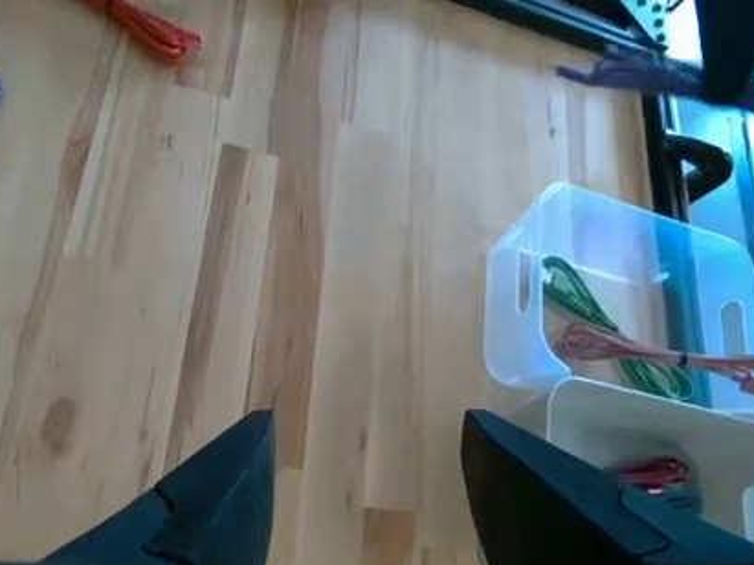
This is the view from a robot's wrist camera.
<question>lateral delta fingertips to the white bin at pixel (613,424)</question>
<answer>20.9 cm to the right</answer>
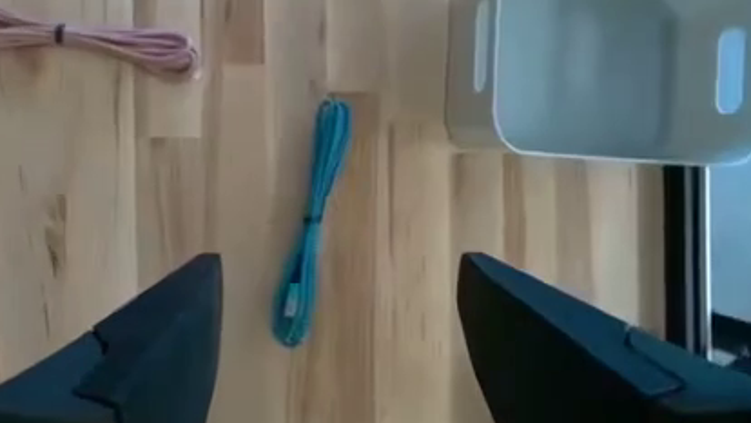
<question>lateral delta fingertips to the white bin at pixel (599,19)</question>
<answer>22.6 cm to the right</answer>
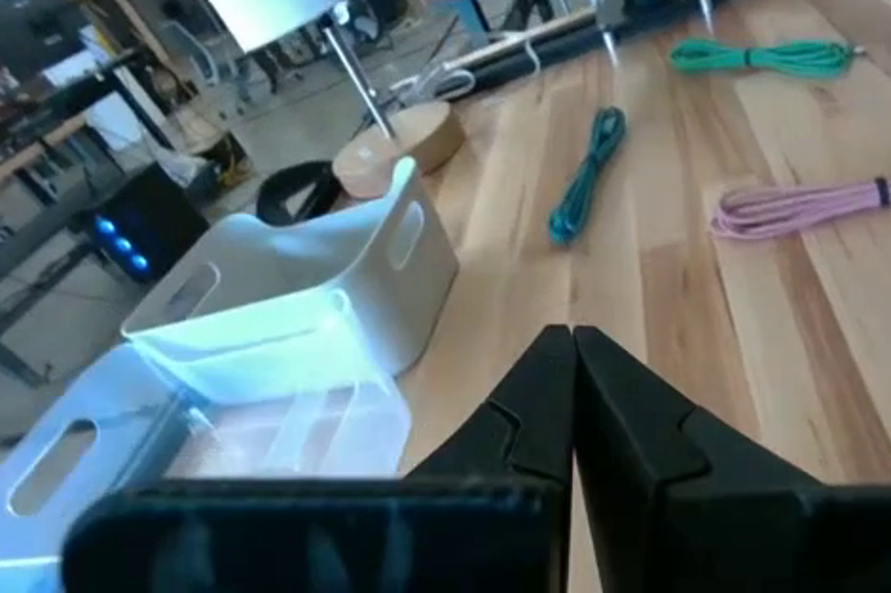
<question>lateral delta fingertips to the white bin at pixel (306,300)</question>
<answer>12.7 cm to the left</answer>
